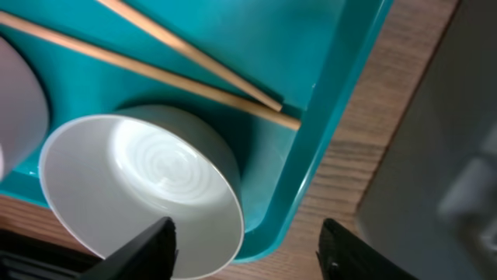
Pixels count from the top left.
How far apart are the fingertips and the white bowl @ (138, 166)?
0.12 metres

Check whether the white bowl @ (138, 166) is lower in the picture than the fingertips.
no

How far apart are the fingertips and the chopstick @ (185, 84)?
0.09 metres

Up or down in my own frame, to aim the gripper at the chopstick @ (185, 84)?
up

